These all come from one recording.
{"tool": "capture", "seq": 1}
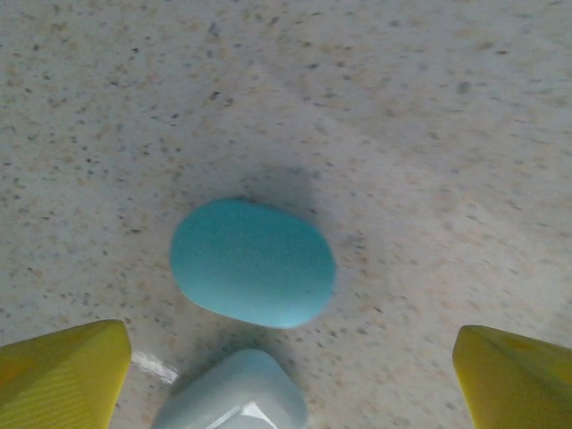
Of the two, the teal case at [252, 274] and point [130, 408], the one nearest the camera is the teal case at [252, 274].
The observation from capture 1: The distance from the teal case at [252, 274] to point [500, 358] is 3.0 inches.
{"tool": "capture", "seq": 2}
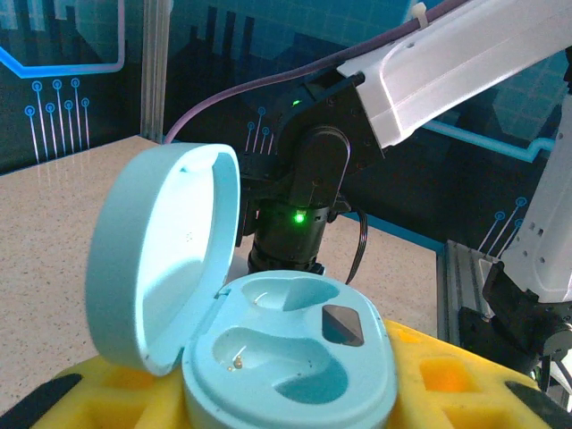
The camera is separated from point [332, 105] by 8.4 inches.
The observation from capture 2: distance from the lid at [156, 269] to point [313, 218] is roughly 7.7 inches
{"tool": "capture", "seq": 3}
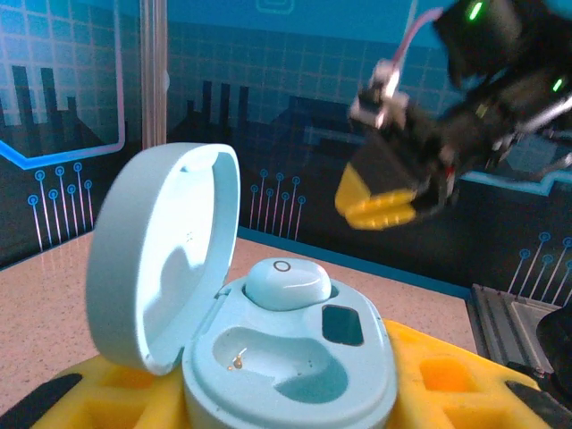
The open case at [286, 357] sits 3.1 inches from the camera.
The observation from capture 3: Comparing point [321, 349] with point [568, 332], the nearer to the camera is point [321, 349].
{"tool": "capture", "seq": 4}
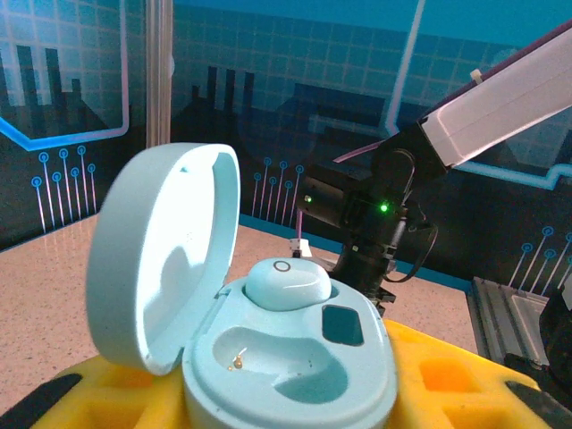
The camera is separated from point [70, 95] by 23.5 inches.
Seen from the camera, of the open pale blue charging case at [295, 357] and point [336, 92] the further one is point [336, 92].
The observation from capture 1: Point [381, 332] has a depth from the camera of 5.9 inches.
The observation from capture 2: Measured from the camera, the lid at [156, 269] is 2.8 inches away.
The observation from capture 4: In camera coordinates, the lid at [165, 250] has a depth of 3.6 inches.
